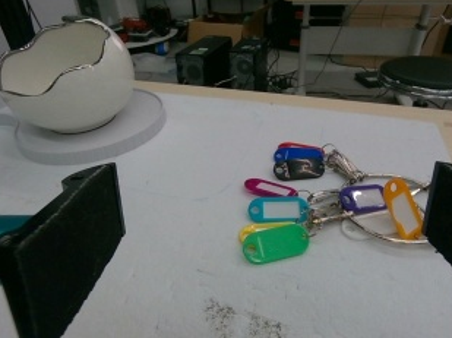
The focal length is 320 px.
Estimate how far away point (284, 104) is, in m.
0.418
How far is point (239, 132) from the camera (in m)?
0.361
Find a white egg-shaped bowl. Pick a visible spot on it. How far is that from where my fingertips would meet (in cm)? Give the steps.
Where the fingertips would meet: pixel (263, 180), depth ≈ 11.2 cm
White egg-shaped bowl: pixel (65, 76), depth ≈ 28.4 cm
Ahead = object depth - fingertip depth = 28.4 - 11.2 = 17.2 cm
Right of the fingertips ≈ -16.4 cm
Down from the fingertips ≈ -8.3 cm
Distance = √(ahead² + right² + down²) = √(17.2² + (-16.4)² + (-8.3)²) = 25.2 cm
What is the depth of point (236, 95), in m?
0.488
